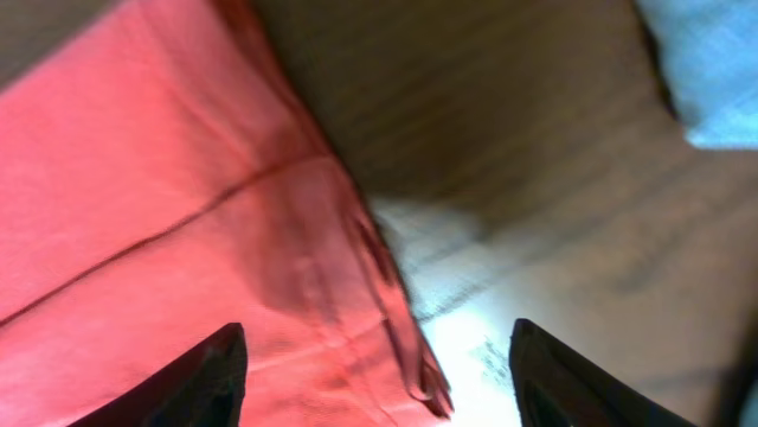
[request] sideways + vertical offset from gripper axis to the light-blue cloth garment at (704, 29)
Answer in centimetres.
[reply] 7.2 centimetres to the right and 7.3 centimetres up.
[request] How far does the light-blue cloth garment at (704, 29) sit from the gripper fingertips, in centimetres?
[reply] 10.4 centimetres.
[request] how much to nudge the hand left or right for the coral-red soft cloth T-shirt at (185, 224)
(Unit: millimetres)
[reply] 65 millimetres to the left.
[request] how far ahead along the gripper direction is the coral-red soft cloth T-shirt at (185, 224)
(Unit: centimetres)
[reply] 4.4 centimetres.
